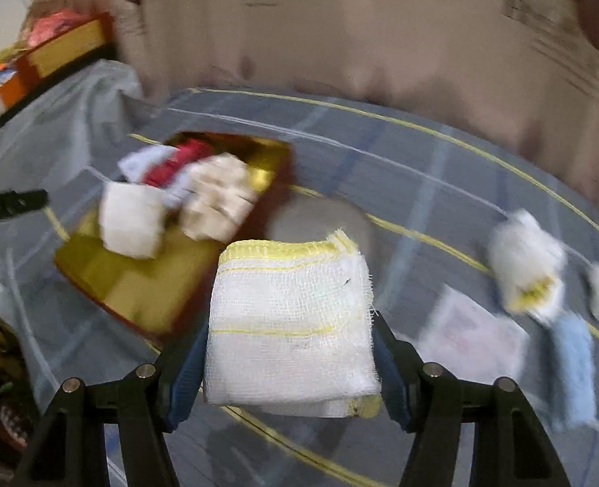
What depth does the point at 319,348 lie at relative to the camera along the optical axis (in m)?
0.092

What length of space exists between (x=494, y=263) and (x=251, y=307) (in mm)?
240

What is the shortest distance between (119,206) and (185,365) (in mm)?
225

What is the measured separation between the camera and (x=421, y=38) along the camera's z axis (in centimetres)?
29.9

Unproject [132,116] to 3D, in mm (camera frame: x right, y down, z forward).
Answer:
(-580, -448, 758)

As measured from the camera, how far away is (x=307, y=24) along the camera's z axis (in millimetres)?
364

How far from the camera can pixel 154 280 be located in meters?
0.234

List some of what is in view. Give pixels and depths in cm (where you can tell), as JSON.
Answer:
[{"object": "gold tray", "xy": [135, 295], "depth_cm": 22.3}, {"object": "pale printed cloth", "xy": [475, 337], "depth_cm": 17.5}, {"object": "blue cloth", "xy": [573, 364]}]

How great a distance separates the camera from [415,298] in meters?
0.216

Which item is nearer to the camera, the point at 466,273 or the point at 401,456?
the point at 401,456

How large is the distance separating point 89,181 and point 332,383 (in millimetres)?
473

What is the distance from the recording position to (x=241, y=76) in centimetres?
52.3

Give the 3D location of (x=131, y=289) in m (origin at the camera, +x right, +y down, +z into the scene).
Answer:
(-0.162, 0.044, 0.227)

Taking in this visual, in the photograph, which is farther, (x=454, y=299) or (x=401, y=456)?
(x=454, y=299)

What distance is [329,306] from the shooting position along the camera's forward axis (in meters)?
0.099

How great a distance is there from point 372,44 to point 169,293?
45.3cm

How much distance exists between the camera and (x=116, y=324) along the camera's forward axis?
201 mm
